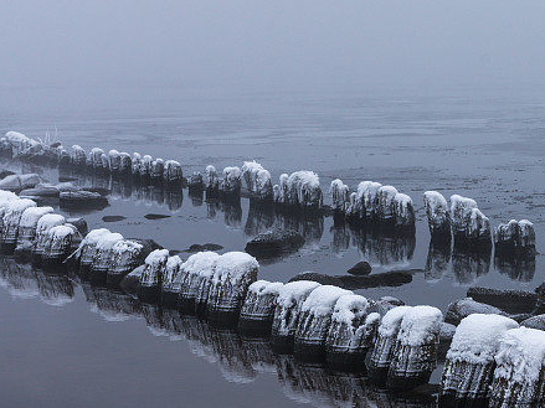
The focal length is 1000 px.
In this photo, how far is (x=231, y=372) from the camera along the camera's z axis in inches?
575

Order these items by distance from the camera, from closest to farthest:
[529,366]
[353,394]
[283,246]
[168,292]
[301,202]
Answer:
[529,366]
[353,394]
[168,292]
[283,246]
[301,202]

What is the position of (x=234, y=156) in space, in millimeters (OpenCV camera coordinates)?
(-1755, -2161, 46186)

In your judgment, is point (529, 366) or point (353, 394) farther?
point (353, 394)

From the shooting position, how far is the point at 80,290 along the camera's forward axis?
19931 mm

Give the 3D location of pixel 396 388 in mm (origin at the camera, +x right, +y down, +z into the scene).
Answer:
(1645, 2456, 13099)

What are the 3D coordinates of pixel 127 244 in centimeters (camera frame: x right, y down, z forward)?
(-290, 83, 2024)

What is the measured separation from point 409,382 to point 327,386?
4.17ft

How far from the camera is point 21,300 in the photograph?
19.3 meters

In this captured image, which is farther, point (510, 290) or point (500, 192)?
point (500, 192)

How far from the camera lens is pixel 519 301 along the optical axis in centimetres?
1754

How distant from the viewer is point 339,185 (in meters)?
28.4

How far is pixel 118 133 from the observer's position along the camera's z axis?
63661mm

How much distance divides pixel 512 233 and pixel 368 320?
9.27 meters

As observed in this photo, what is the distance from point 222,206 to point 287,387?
18193 mm

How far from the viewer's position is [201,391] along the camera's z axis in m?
13.9

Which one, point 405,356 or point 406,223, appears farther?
point 406,223

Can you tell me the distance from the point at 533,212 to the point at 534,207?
34.1 inches

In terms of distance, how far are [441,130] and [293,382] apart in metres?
46.2

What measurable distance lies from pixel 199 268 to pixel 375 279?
4.41 meters

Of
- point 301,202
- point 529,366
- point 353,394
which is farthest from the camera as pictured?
point 301,202

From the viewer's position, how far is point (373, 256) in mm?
23580

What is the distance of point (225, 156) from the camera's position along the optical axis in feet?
152
